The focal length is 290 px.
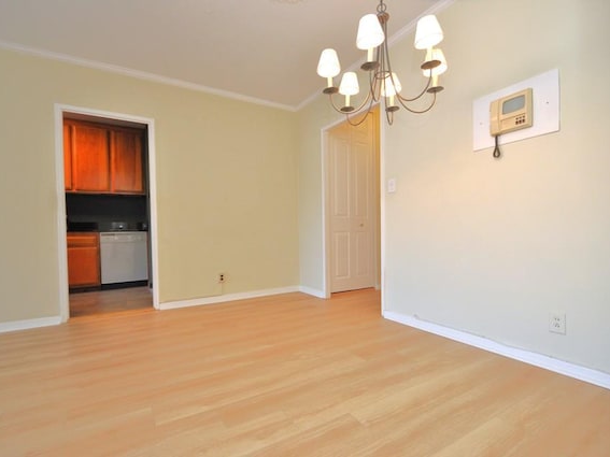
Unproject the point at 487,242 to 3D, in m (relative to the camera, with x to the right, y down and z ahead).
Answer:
(1.23, 0.09, 2.01)

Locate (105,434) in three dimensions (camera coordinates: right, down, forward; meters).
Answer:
(-0.81, 0.84, 1.18)

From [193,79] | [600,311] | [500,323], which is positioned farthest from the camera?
[193,79]

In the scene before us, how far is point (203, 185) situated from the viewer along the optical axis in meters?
3.41

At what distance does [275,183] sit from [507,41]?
2694 mm

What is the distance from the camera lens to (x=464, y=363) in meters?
1.80

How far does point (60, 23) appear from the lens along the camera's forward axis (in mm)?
2258

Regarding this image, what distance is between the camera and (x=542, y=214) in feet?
5.71

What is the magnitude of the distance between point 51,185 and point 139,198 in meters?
2.34

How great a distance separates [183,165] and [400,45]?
2.47 meters

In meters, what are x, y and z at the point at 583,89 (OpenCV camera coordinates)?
(1.47, -0.73, 1.59)

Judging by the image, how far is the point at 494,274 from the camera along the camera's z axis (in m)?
1.97

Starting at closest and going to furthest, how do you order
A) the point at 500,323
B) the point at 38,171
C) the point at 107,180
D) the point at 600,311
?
the point at 600,311 → the point at 500,323 → the point at 38,171 → the point at 107,180

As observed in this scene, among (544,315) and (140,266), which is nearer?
(544,315)

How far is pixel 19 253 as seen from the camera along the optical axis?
255 cm

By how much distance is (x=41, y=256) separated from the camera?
104 inches

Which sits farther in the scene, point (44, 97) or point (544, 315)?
point (44, 97)

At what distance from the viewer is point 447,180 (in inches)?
88.2

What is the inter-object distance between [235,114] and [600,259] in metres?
3.51

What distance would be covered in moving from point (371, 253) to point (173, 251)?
2.53m

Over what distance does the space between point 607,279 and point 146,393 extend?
2.42m

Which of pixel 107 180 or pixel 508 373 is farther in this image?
pixel 107 180

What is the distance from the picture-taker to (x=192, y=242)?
132 inches
